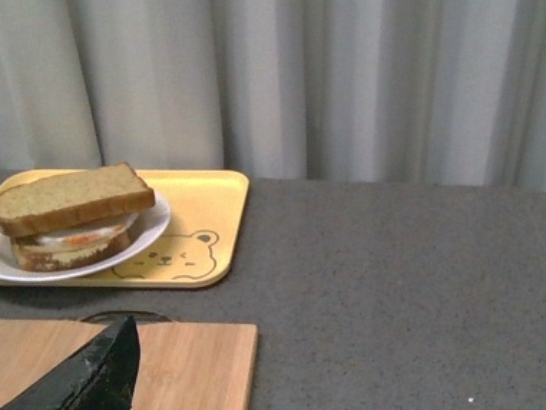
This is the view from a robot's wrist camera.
**Question:** Less than 30 centimetres from the camera: is that where the plate located at [151, 231] is? True or false?
**Answer:** false

**Question:** what is distance of the spot at pixel [386, 260] to the camera
Report lengths in centimeters. Use a full sentence.
**Answer:** Relative to the camera, the spot at pixel [386, 260] sits at a depth of 59.3 centimetres.

**Question:** Which is more close to camera, the spot at pixel [338, 265] or the spot at pixel [344, 134]? Use a full sentence.
**Answer:** In the depth comparison of the spot at pixel [338, 265] and the spot at pixel [344, 134], the closer one is the spot at pixel [338, 265].

**Question:** Pick the farther one: the spot at pixel [271, 23] or the spot at pixel [406, 384]. Use a full sentence.
**Answer:** When the spot at pixel [271, 23] and the spot at pixel [406, 384] are compared by camera distance, the farther is the spot at pixel [271, 23].

**Question:** I'd like the distance from the camera to the spot at pixel [417, 138]. Report lengths in centimeters. Use a full sentence.
**Answer:** From where the picture was taken, the spot at pixel [417, 138] is about 74.7 centimetres away.

